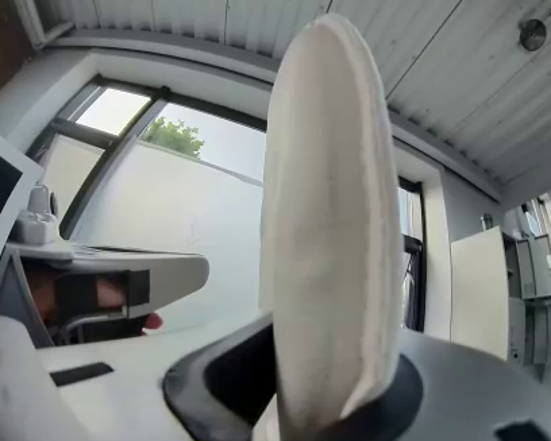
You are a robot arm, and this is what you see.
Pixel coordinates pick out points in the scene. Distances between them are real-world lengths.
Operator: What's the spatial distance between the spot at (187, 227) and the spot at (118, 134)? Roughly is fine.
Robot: 0.9 m
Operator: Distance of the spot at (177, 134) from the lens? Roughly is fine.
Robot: 1.5 m
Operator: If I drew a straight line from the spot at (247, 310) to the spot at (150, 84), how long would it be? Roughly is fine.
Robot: 2.1 m
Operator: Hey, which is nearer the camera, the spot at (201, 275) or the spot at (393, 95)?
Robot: The spot at (201, 275)
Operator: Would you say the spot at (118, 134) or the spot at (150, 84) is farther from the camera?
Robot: The spot at (150, 84)
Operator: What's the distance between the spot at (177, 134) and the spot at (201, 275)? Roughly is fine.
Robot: 1.7 m
